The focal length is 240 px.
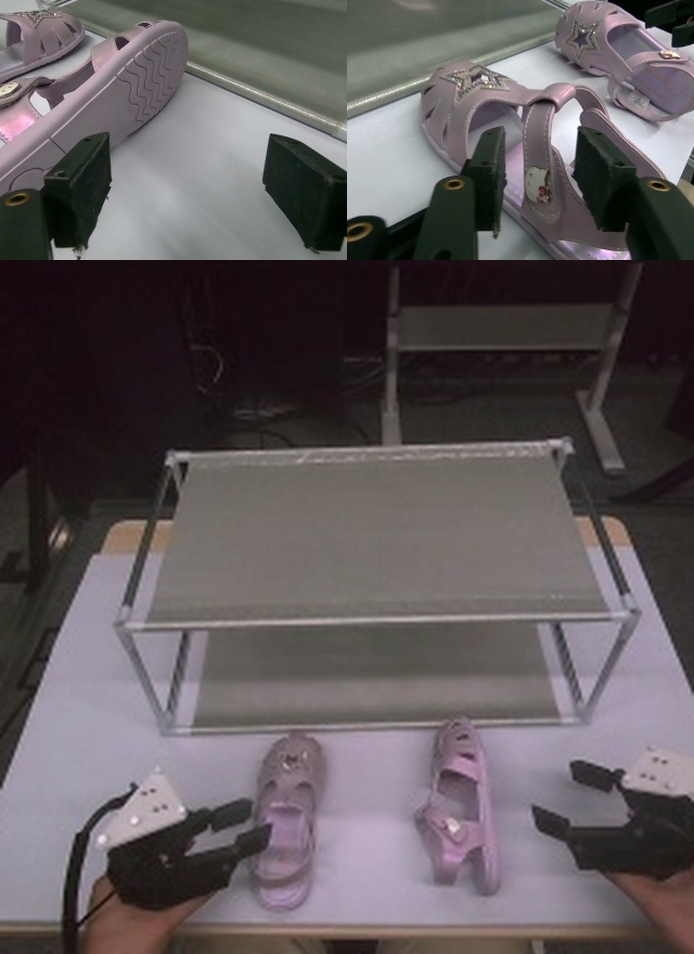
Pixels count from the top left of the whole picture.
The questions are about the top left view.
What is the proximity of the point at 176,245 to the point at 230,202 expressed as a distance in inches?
1.54

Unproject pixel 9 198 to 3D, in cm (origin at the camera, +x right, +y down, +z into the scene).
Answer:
(-4.4, 1.8, 6.1)

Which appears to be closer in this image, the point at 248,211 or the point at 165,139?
the point at 248,211

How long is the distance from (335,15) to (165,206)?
0.286 m

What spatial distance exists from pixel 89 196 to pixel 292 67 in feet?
0.686

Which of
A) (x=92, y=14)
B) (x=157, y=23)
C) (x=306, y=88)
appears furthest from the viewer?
(x=92, y=14)

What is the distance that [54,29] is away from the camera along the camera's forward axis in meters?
0.257

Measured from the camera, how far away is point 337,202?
69 millimetres

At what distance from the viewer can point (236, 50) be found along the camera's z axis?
243mm

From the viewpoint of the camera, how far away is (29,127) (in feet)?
0.365

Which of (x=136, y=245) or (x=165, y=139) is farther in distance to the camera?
(x=165, y=139)

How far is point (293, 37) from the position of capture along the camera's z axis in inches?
9.85

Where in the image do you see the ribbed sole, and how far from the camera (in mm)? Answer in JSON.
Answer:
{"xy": [119, 103], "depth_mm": 140}

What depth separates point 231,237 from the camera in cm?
12.6

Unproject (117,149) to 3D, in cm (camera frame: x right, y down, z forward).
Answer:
(-4.1, 1.5, 17.3)

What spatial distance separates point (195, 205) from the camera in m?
0.140

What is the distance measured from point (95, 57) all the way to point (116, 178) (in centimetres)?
7.8

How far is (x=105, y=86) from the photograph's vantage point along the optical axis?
4.96 inches
